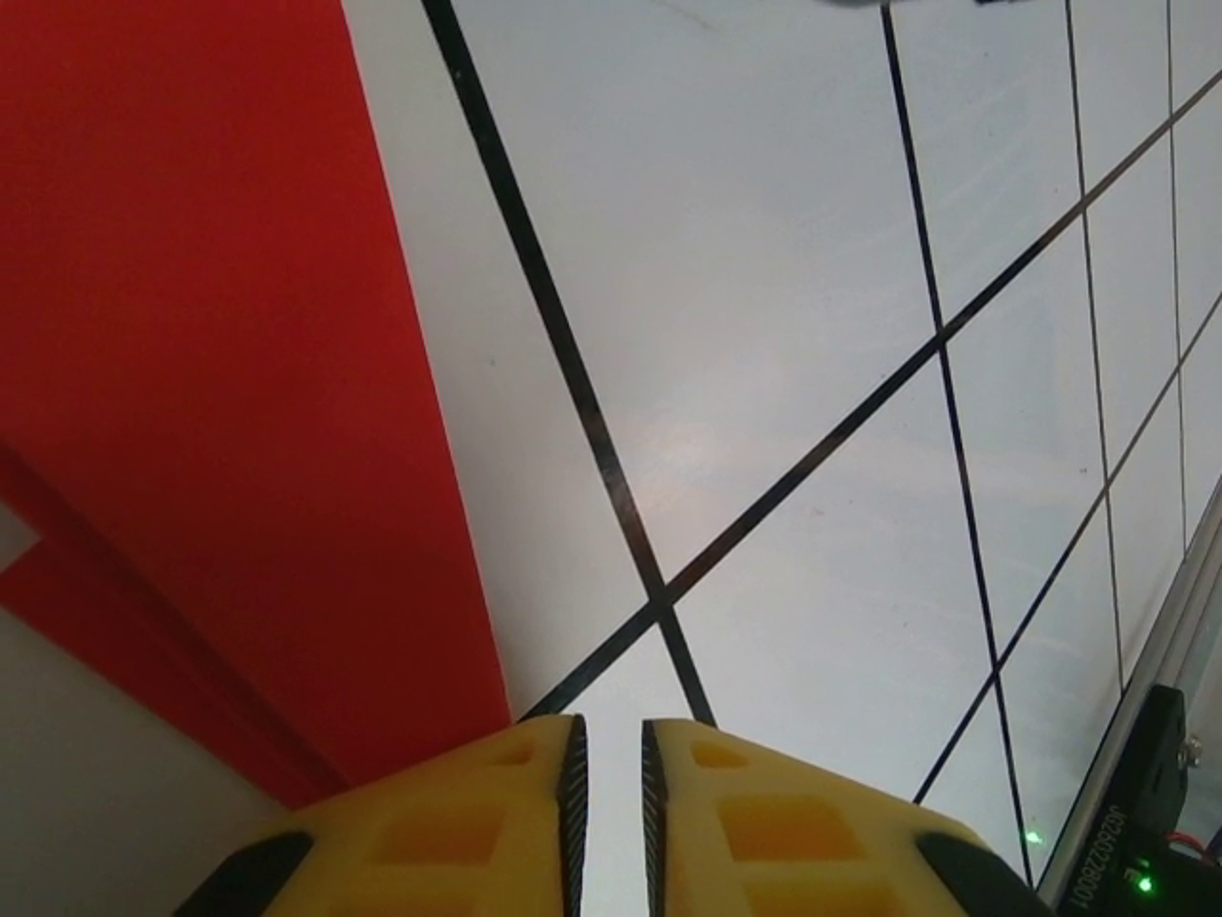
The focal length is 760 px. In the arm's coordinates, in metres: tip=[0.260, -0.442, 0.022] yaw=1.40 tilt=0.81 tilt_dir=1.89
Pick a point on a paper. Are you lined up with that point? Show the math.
Paper: at (193, 383)
Where the gripper would land, going straight down: (548, 703)
Offset right in the image ≈ -0.042 m
Offset up in the image ≈ 0.043 m
Image right, in the arm's axes = (cos(yaw), sin(yaw)) = (cos(1.40), sin(1.40)) = (0.170, 0.985)
Image up, in the arm's axes = (-sin(yaw), cos(yaw)) = (-0.985, 0.170)
Move = offset right · image right + offset up · image up = -0.042 · (0.170, 0.985) + 0.043 · (-0.985, 0.170) = (-0.049, -0.034) m
Target = tip + move = (0.260, -0.442) + (-0.049, -0.034) = (0.211, -0.476) m
Distance to move = √((-0.049)² + (-0.034)²) = 0.060 m
Lined up (within 0.02 m)? 0.060 ≥ 0.02, so no
